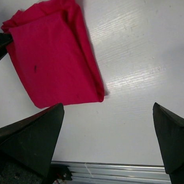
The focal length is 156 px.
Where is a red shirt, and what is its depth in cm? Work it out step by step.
Position in the image: (51, 61)
Edges: (36, 3), (66, 104)
Size in pixels = √((66 - 36)² + (104 - 3)²) = 105 px
Real size ≈ 23.3 cm
Distance from the camera = focal length × real size / size in pixels = 156 × 23.3 / 105 = 34.6 cm
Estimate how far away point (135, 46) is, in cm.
29.1
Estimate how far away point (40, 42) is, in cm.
33.7
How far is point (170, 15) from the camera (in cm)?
24.8
